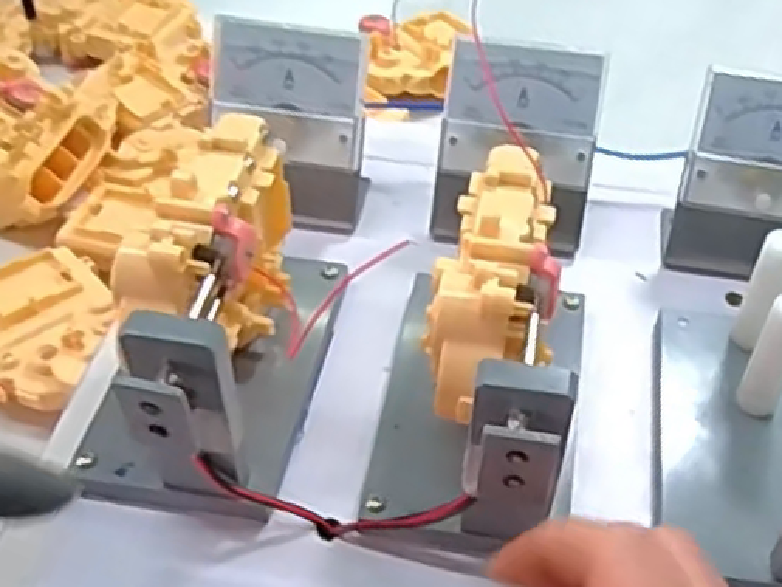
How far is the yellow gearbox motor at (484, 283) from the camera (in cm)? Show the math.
Opposite edges: (506, 142), (465, 425)
Real size ≈ 9.0 cm
Size in pixels = √((506 − 465)² + (425 − 142)²) = 286 px
Focal length ≈ 970 px
Distance from the camera = focal length × real size ÷ size in pixels = 970 × 9.0 ÷ 286 = 30.5 cm
